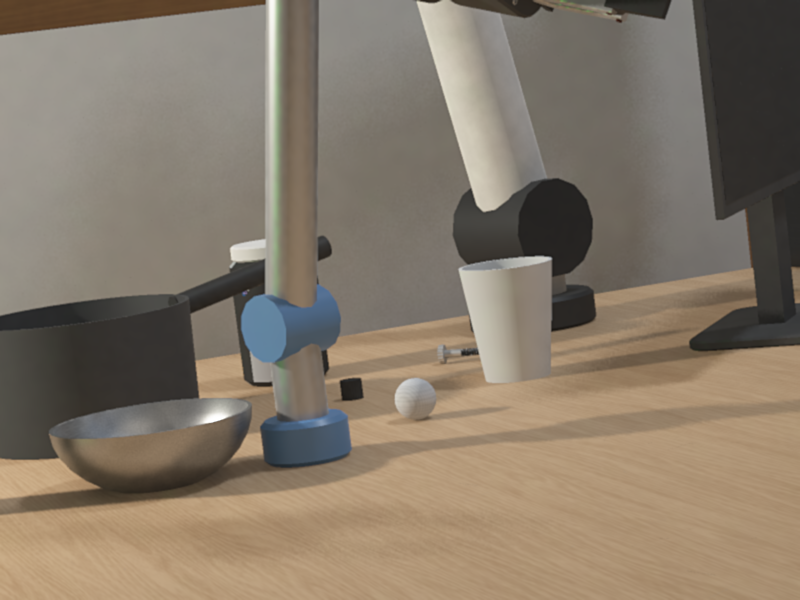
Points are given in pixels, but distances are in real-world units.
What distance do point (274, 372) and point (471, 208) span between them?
2.239ft

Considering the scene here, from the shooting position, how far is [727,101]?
205.3 centimetres

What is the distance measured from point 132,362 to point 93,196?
616 millimetres

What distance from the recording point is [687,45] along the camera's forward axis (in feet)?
9.375

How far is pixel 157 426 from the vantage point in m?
1.925

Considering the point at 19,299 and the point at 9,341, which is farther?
the point at 19,299

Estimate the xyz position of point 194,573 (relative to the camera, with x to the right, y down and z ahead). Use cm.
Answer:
(-13.3, 17.7, 151.8)

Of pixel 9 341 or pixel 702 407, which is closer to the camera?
pixel 702 407

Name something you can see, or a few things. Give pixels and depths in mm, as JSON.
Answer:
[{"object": "cap", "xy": [351, 389], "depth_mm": 2158}, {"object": "ball", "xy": [415, 398], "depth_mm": 1991}]

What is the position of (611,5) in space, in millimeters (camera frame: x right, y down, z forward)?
(143, -199, 1587)

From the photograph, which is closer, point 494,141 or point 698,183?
point 494,141

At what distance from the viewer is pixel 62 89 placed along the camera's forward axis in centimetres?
260.1

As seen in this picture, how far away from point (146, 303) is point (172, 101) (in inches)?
19.69

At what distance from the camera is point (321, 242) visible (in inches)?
88.32

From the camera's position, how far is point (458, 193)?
9.084ft

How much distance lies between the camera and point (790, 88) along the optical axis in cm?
229.8

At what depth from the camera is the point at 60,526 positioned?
173.1cm

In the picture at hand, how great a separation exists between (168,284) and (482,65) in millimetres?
473
